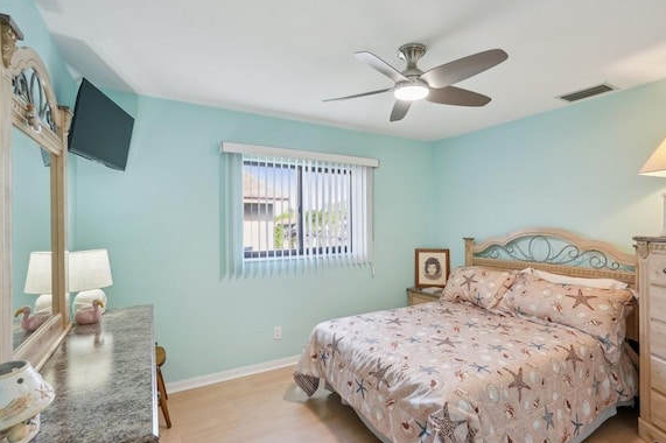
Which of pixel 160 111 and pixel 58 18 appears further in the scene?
pixel 160 111

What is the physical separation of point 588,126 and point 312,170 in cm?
252

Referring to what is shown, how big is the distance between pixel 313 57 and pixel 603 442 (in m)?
3.07

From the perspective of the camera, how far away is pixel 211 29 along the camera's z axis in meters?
1.73

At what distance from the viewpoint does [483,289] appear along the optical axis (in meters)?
2.92

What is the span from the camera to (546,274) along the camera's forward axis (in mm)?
2777

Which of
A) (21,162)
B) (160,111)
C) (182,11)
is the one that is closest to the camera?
(21,162)

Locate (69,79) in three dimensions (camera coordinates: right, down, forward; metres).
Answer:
(-1.78, -0.96, 2.18)

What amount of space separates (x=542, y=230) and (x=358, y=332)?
2.07 meters

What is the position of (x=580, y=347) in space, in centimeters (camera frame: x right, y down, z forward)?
(157, 80, 199)

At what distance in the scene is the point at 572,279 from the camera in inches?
102

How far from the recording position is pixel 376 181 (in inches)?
148

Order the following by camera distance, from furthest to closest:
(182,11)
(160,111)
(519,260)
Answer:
(519,260)
(160,111)
(182,11)

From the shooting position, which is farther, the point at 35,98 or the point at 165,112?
the point at 165,112

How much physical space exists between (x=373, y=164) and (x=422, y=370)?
2401 millimetres

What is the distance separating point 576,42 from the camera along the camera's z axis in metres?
1.81

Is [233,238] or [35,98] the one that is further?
[233,238]

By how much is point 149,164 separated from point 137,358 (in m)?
1.82

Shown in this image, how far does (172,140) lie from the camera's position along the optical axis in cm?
272

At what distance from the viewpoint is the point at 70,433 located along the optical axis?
829mm

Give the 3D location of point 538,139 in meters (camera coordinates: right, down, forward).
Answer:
(2.01, -0.80, 3.06)

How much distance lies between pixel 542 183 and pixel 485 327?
1.60 m

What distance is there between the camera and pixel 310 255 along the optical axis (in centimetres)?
333
